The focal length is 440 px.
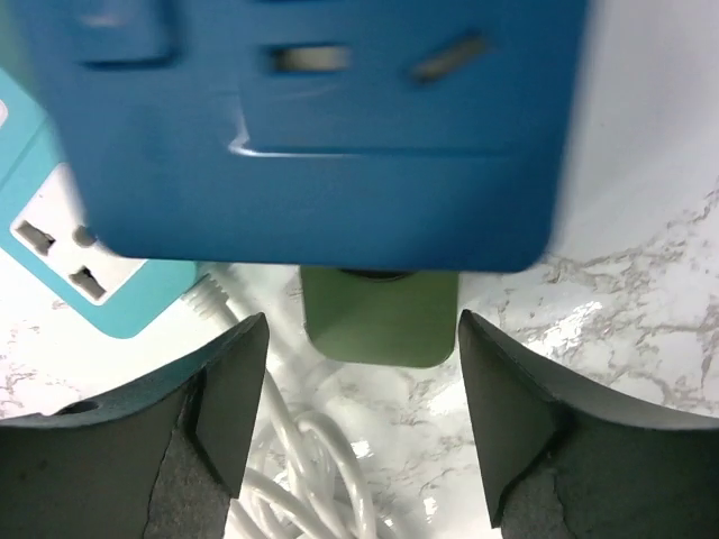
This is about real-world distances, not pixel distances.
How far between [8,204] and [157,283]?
47mm

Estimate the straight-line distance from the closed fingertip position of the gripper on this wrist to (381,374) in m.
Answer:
0.035

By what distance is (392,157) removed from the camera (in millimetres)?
73

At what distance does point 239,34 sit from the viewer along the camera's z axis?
6.7 centimetres

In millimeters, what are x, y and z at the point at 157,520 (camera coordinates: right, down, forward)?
(-36, 43, 75)

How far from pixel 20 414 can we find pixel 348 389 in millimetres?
166

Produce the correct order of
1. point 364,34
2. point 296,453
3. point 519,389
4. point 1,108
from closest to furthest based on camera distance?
point 364,34
point 519,389
point 1,108
point 296,453

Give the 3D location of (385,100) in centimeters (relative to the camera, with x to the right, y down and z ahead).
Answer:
(0.3, -2.7, 6.9)

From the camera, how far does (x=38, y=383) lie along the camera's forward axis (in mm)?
201

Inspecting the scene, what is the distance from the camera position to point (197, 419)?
3.55 inches

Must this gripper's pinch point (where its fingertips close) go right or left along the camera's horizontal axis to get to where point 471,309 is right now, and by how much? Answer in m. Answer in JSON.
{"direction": "right", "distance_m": 0.039}

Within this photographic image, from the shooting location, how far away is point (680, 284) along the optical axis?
0.144 m

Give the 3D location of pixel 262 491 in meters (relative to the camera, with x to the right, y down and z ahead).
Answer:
(-0.038, 0.081, 0.162)

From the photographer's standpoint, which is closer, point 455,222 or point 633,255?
point 455,222

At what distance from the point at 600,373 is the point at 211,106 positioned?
15.8 centimetres

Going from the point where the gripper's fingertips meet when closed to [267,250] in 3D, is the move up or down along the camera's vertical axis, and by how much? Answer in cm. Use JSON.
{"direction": "up", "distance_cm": 2.2}

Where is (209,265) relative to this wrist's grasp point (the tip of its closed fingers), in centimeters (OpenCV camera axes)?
(-5.6, -2.1, 1.2)

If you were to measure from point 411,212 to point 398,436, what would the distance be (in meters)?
0.138

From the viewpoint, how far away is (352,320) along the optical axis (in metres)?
0.129

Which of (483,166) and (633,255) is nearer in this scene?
(483,166)

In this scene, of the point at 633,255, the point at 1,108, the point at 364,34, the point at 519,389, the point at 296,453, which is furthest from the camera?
the point at 296,453

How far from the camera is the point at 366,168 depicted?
2.94 inches

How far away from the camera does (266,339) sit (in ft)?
0.502

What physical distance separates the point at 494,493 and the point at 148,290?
113 millimetres

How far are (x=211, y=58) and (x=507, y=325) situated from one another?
0.420 ft

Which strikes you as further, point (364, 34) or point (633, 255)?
point (633, 255)

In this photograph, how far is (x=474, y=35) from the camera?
64 millimetres
